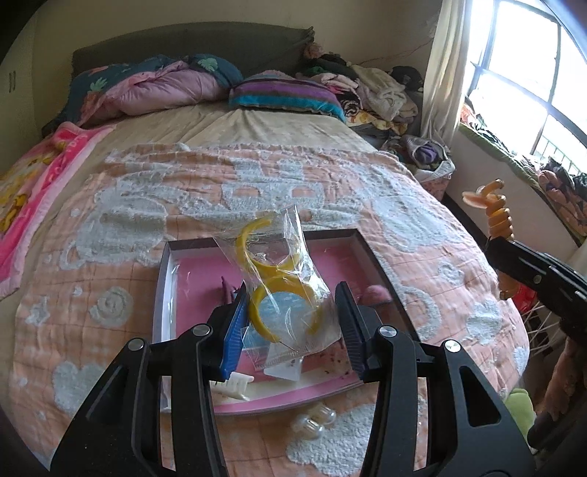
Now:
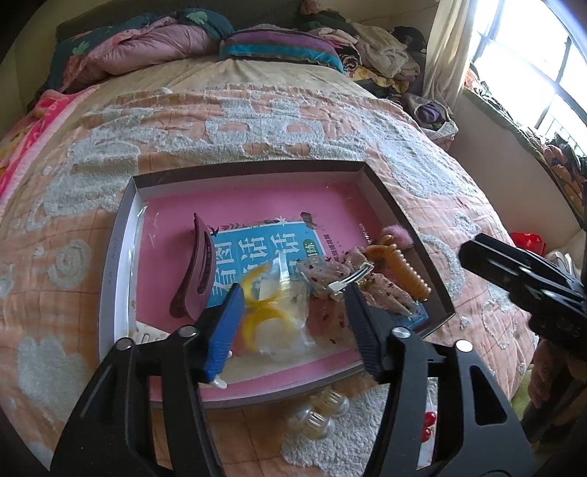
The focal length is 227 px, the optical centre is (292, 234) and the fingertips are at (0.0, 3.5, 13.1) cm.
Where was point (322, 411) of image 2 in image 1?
[317, 420]
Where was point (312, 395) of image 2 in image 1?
[309, 408]
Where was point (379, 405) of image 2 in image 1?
[362, 420]
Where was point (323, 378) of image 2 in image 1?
[318, 396]
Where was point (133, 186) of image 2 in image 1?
[168, 248]
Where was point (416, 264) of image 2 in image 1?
[393, 314]
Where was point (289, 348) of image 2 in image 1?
[293, 376]
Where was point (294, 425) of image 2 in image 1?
[296, 429]
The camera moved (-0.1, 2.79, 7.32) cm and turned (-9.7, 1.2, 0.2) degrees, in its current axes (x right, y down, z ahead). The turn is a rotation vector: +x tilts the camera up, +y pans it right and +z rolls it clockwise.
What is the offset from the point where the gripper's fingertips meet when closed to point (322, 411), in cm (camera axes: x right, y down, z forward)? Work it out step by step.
Match in image 1: (317, 420)
Lens distortion: too large to triangulate
Depth ~ 12.2 cm
Right of the camera ~ 2.1 cm
Down from the camera ~ 12.5 cm
From the fingertips = (right, down, depth) - fingertips = (2.1, 12.5, 12.2) - (0.0, 3.5, 13.1) = (2.1, 9.0, -0.9) cm
Between the fingers? no
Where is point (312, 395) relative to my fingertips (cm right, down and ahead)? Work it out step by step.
Match in image 1: (309, 408)
Lens distortion: too large to triangulate
Depth ~ 12.9 cm
Right of the camera ~ 1.3 cm
Down from the camera ~ 11.3 cm
From the fingertips = (right, down, depth) - fingertips = (1.3, 11.3, 12.9) - (0.0, 3.5, 13.1) = (1.3, 7.8, -0.2) cm
Between the fingers? no
